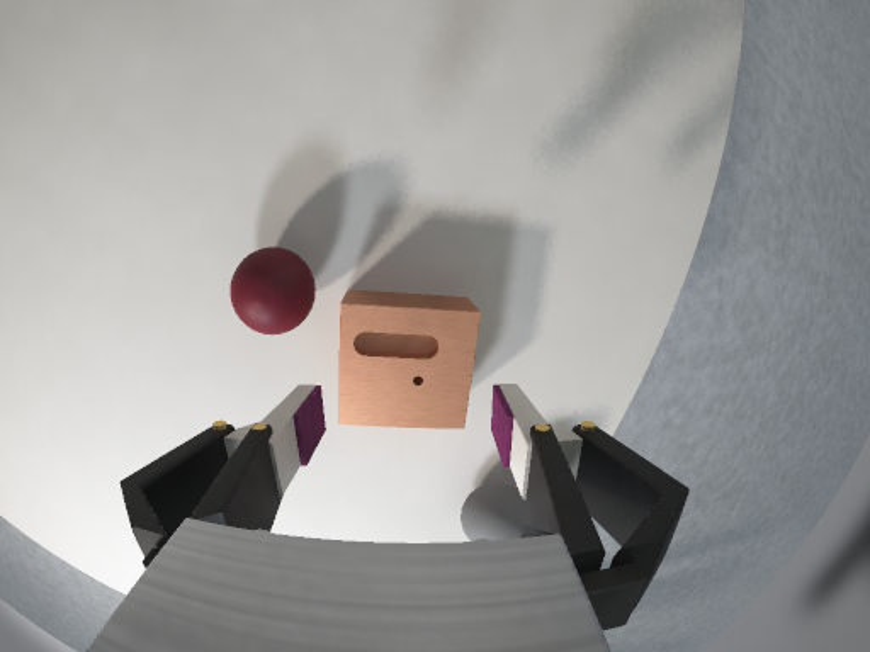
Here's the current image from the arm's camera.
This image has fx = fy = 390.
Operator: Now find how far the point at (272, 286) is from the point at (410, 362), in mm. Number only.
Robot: 87
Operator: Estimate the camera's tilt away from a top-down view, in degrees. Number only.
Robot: 18
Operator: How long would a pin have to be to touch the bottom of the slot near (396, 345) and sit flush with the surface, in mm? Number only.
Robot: 8
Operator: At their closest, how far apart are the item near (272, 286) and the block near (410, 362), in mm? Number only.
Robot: 17
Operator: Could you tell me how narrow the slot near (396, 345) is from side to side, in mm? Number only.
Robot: 14
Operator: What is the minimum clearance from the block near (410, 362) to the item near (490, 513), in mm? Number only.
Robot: 69
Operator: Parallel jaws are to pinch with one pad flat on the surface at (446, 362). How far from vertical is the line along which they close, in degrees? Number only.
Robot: 1
